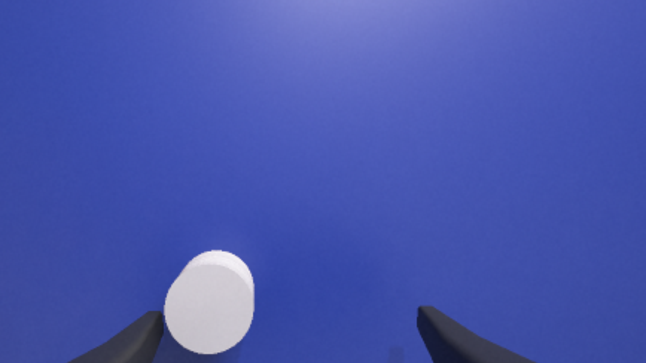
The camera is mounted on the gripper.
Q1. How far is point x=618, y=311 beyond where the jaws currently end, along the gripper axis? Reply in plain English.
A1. The gripper's remaining advance to be level with point x=618, y=311 is 1.0 in.

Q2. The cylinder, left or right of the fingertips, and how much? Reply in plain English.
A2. In the left-right direction, the cylinder is displaced from the claw by 1.1 in left.

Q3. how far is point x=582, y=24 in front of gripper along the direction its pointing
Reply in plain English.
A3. The forward distance from the fingertips along the gripper's axis to point x=582, y=24 is 2.2 in.

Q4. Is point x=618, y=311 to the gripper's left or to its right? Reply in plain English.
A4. In this image, point x=618, y=311 sits on the gripper's right.

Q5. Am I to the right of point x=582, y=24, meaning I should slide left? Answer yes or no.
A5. No.

